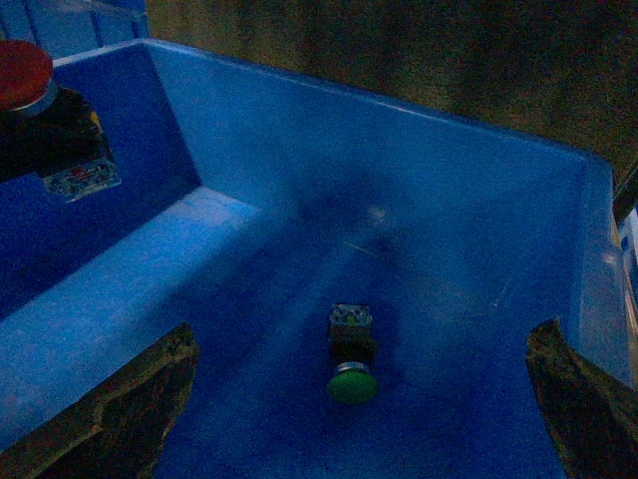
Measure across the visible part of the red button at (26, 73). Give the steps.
Actual size: about 2.9 cm
Edges: (26, 42), (26, 105)
Size in pixels = 105 - 42 = 63 px
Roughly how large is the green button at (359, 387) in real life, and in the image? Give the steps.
Actual size: about 3.7 cm
Edges: (327, 387), (377, 387)
Size in pixels = 377 - 327 = 50 px
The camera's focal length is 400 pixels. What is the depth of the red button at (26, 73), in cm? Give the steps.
Distance = focal length * actual size / size in pixels = 400 * 2.9 / 63 = 18.4 cm
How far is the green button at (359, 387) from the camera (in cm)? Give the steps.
Distance = focal length * actual size / size in pixels = 400 * 3.7 / 50 = 29.6 cm
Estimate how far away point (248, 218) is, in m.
0.470
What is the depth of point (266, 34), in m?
0.377
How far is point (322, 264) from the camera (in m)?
0.417
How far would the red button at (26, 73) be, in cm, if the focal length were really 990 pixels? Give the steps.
Distance = focal length * actual size / size in pixels = 990 * 2.9 / 63 = 45.6 cm
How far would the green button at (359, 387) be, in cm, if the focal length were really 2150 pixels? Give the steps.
Distance = focal length * actual size / size in pixels = 2150 * 3.7 / 50 = 159.1 cm
